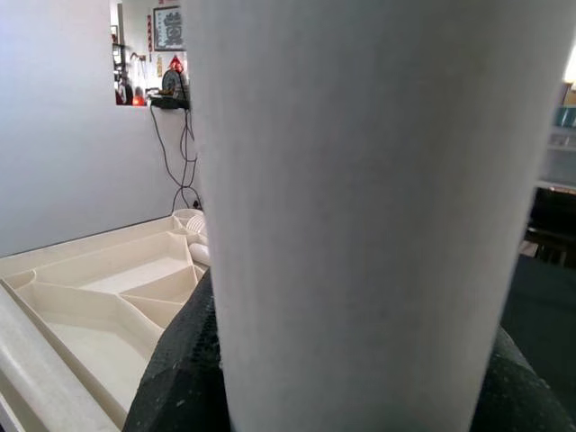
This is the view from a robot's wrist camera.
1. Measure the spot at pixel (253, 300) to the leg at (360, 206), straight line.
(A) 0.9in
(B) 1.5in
(A) 0.9in
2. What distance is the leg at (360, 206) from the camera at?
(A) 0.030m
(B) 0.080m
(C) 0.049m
(C) 0.049m
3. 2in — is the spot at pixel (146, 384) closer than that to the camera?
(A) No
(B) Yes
(A) No
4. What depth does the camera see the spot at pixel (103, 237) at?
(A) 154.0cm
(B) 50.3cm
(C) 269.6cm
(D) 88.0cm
(B) 50.3cm
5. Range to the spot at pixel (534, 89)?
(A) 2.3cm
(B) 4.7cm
(B) 4.7cm
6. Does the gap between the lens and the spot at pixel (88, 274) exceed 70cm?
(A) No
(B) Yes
(A) No
